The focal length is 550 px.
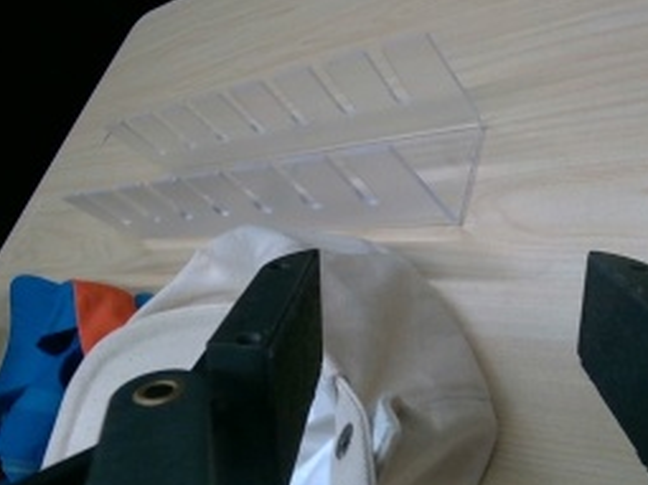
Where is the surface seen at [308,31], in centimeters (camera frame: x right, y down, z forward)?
(-1.1, -17.5, 46.9)

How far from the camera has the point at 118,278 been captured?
464mm

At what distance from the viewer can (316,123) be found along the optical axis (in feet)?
1.174

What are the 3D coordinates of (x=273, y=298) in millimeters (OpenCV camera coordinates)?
(-8, 9, 90)

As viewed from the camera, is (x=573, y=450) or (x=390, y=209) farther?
(x=390, y=209)

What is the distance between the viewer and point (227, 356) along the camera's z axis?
75 mm

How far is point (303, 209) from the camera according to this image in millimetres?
316

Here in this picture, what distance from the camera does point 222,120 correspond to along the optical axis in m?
0.392

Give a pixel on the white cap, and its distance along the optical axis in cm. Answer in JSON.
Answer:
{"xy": [402, 333], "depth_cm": 20.6}

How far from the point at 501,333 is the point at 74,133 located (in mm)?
614

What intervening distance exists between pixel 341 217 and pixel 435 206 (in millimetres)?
65

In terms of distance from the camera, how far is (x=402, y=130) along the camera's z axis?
326 mm

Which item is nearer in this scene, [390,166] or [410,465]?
[410,465]

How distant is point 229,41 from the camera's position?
21.91 inches

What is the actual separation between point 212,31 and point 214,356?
57.7 cm

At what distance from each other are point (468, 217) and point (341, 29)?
235mm

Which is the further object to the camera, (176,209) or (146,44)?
(146,44)

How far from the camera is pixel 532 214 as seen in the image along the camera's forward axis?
25.0cm
